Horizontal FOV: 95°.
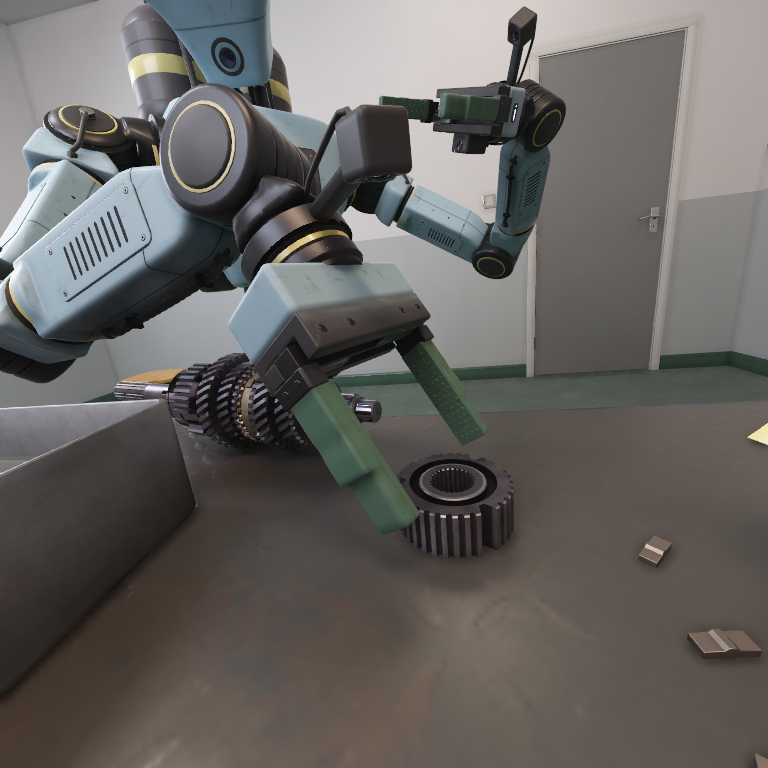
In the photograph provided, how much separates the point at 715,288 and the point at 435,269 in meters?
1.85

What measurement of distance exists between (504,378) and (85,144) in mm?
2589

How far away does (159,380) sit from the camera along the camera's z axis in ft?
5.44

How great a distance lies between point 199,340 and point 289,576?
3.21m

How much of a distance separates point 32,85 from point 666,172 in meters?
4.45

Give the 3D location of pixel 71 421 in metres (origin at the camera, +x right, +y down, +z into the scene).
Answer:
(-0.210, 0.025, 0.236)

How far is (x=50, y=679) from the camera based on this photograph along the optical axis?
138 mm

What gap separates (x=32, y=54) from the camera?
2515mm

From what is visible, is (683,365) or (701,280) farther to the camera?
(683,365)

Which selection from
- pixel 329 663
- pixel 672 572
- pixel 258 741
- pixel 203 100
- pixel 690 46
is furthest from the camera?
pixel 690 46

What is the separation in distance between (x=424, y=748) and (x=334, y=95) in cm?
302.0

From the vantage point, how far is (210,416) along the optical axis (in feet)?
0.96

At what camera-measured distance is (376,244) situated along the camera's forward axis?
255.0cm

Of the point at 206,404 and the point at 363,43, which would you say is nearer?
the point at 206,404

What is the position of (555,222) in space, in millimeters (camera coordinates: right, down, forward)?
(1151, -1084, 2352)

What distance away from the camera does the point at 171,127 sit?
19.3 centimetres

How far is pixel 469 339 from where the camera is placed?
264.8 cm

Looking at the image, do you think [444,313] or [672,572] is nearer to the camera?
[672,572]

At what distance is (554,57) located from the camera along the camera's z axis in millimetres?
2108

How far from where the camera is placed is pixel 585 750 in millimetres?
102

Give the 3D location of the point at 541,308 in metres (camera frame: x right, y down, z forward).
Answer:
(1.131, -0.542, 2.517)

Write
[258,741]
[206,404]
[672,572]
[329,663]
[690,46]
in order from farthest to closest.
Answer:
[690,46] → [206,404] → [672,572] → [329,663] → [258,741]

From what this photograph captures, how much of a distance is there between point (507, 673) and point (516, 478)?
130mm
